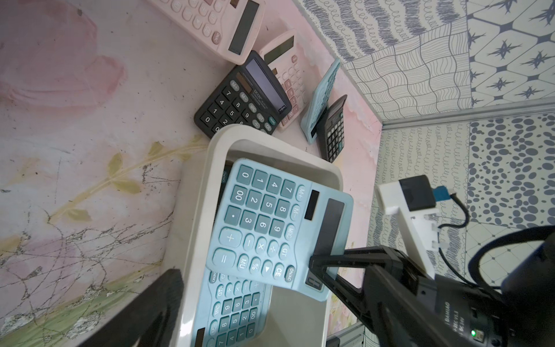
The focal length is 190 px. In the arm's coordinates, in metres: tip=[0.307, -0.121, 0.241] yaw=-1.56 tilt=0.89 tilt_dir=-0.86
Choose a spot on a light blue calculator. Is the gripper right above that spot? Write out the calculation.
Light blue calculator: pixel (284, 217)
Spot straight below the gripper: (206, 242)
Offset right in the image ≈ 0.095 m
Offset up in the image ≈ 0.006 m
Image right, in the arm's axes = (cos(yaw), sin(yaw)) = (cos(-1.56), sin(-1.56)) = (0.011, -1.000)
Image up, in the arm's axes = (-sin(yaw), cos(yaw)) = (1.000, 0.011)
Move = offset right · image right + offset up · image up = 0.095 · (0.011, -1.000) + 0.006 · (1.000, 0.011) = (0.007, -0.095) m
Goal = tip + move = (0.307, -0.121) + (0.007, -0.095) = (0.314, -0.216) m
Length of the move = √(0.007² + (-0.095)²) = 0.095 m
Lined up (within 0.02 m)? 0.095 ≥ 0.02, so no
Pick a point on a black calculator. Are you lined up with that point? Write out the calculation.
Black calculator: pixel (249, 100)
Spot straight below the gripper: (206, 242)
Offset right in the image ≈ 0.121 m
Offset up in the image ≈ 0.169 m
Image right, in the arm's axes = (cos(yaw), sin(yaw)) = (cos(-1.56), sin(-1.56)) = (0.011, -1.000)
Image up, in the arm's axes = (-sin(yaw), cos(yaw)) = (1.000, 0.011)
Move = offset right · image right + offset up · image up = 0.121 · (0.011, -1.000) + 0.169 · (1.000, 0.011) = (0.170, -0.119) m
Goal = tip + move = (0.307, -0.121) + (0.170, -0.119) = (0.477, -0.240) m
Length of the move = √(0.170² + (-0.119)²) = 0.208 m
Lined up (within 0.02 m)? 0.208 ≥ 0.02, so no
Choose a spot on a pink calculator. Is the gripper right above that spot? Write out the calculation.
Pink calculator: pixel (278, 53)
Spot straight below the gripper: (206, 242)
Offset right in the image ≈ 0.174 m
Offset up in the image ≈ 0.259 m
Image right, in the arm's axes = (cos(yaw), sin(yaw)) = (cos(-1.56), sin(-1.56)) = (0.011, -1.000)
Image up, in the arm's axes = (-sin(yaw), cos(yaw)) = (1.000, 0.011)
Move = offset right · image right + offset up · image up = 0.174 · (0.011, -1.000) + 0.259 · (1.000, 0.011) = (0.261, -0.171) m
Goal = tip + move = (0.307, -0.121) + (0.261, -0.171) = (0.568, -0.292) m
Length of the move = √(0.261² + (-0.171)²) = 0.312 m
Lined up (within 0.02 m)? 0.312 ≥ 0.02, so no
